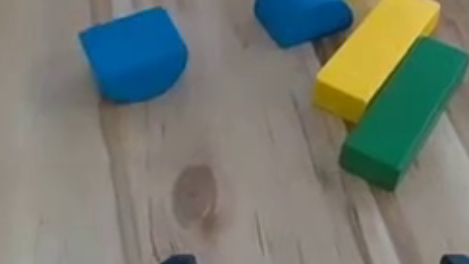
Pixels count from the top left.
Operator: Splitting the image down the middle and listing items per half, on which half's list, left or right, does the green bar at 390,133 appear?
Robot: right
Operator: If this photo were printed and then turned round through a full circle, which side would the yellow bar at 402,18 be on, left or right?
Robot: right
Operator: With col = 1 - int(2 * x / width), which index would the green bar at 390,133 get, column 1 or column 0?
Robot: column 0
